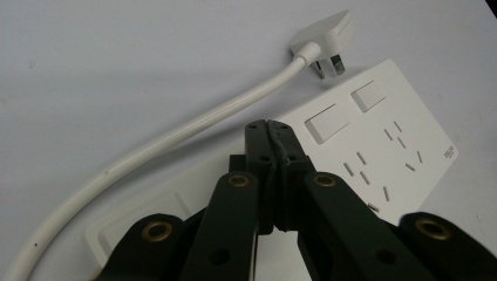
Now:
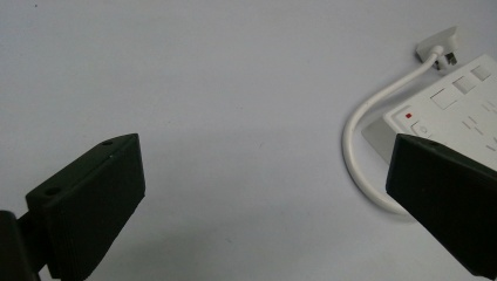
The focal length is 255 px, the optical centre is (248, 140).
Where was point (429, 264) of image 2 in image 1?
out of view
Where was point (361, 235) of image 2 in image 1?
out of view
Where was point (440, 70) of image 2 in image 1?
[324, 79]
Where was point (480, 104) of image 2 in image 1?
[342, 164]
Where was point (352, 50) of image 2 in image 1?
[160, 42]
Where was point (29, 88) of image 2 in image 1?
out of view
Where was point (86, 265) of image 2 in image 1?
on the gripper
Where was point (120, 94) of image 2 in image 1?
out of view
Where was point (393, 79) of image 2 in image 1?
[227, 98]
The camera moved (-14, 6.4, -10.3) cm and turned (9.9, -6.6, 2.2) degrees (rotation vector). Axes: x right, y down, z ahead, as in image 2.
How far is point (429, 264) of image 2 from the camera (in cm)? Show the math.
Match in image 1: out of view, so can't triangulate
Depth by eye ~ 15.9 cm
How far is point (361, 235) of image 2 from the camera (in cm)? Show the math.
Match in image 1: out of view, so can't triangulate
Depth by eye ~ 15.7 cm
